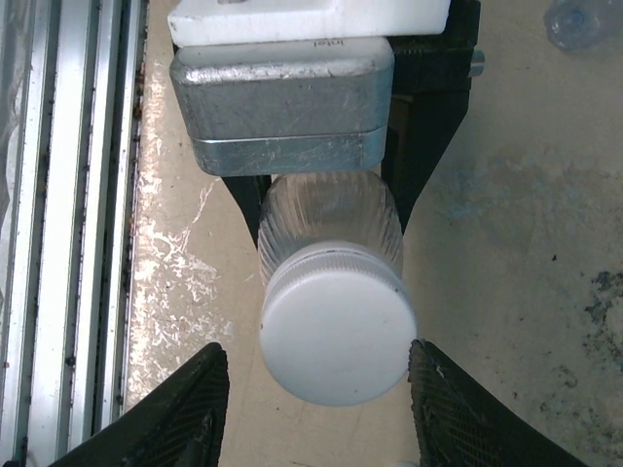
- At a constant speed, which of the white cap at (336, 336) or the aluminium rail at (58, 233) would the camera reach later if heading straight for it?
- The aluminium rail
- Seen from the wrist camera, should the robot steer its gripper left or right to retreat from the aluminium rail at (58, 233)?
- Right
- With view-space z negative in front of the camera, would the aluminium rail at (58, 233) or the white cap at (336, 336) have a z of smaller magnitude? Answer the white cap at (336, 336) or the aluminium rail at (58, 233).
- The white cap
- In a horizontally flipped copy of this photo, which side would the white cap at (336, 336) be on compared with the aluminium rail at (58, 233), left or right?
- Left
